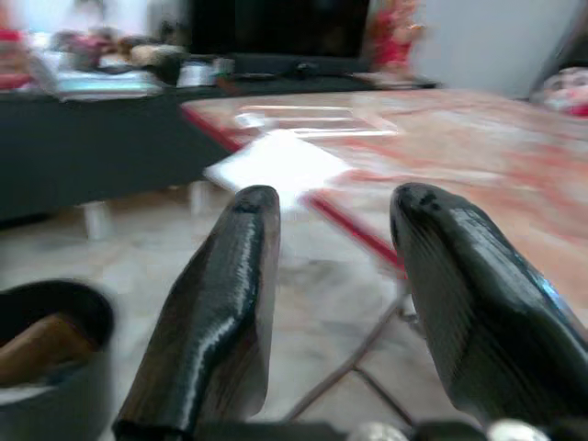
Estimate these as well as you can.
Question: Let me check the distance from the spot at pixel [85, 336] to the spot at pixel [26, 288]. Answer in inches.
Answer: My estimate is 6.5 in.

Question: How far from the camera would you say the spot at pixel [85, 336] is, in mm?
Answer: I'd say 851 mm.

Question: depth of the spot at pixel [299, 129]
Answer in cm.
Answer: Looks like 47.4 cm.

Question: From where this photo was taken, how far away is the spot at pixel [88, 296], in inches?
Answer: Approximately 32.4 in.

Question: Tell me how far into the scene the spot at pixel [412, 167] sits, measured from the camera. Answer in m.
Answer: That's 0.431 m.

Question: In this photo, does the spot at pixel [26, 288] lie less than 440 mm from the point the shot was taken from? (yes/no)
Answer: no

